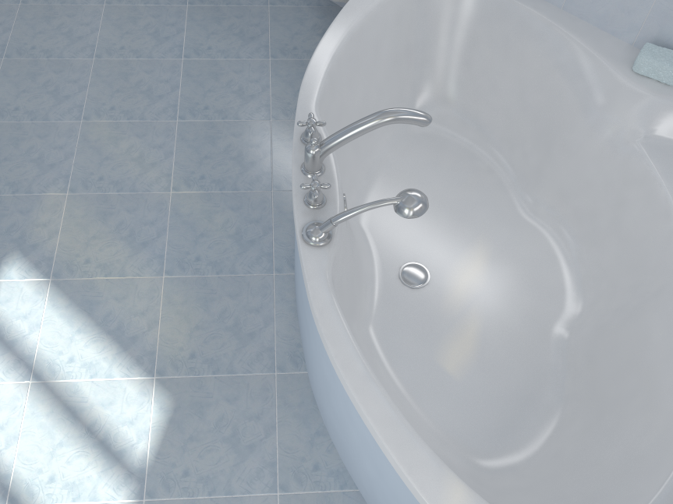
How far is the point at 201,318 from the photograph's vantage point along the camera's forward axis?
6.61ft

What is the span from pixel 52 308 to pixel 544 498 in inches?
56.4

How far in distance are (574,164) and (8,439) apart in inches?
71.2

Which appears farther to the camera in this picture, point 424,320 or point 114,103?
point 114,103

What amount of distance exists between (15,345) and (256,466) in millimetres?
769

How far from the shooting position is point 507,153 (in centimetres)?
238

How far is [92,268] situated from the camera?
2.09 meters

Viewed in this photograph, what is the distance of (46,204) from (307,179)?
98 cm

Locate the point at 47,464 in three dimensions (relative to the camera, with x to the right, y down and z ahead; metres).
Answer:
(-0.74, 0.54, 1.74)

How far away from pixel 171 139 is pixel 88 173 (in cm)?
30

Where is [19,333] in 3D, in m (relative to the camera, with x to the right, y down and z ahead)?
(-0.90, 0.23, 1.95)

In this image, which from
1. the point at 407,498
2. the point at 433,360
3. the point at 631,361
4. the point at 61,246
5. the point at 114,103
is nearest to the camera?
the point at 407,498

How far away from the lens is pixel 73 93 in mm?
2522

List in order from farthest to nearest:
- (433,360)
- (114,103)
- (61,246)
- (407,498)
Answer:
(114,103) > (61,246) > (433,360) > (407,498)

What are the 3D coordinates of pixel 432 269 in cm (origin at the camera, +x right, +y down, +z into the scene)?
(30, 5, 213)

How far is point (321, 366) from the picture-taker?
1.67 metres

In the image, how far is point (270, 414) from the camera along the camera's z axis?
186 cm

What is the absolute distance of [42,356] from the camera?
6.29 feet

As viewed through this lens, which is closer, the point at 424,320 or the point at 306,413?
the point at 306,413

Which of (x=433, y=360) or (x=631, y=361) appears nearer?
(x=631, y=361)

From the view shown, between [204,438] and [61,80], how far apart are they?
150 centimetres

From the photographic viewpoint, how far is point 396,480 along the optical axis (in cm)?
143

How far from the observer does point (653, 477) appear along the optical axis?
4.57ft
